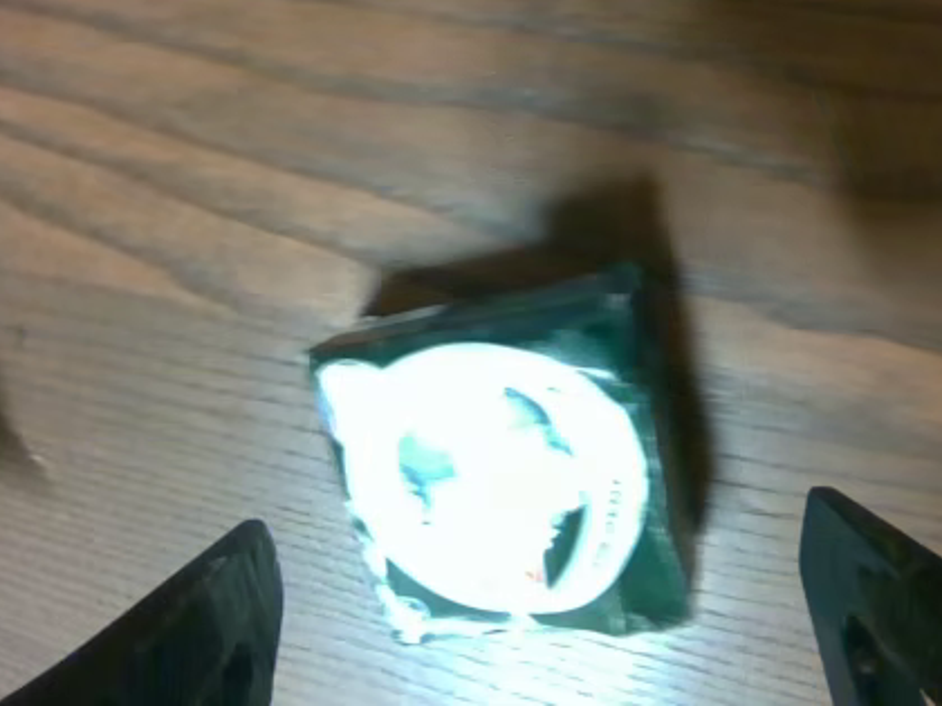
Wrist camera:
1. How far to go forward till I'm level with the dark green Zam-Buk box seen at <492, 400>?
36 mm.
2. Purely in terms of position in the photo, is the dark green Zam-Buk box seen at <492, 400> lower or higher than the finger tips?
Higher.
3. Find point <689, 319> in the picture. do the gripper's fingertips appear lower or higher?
Lower.
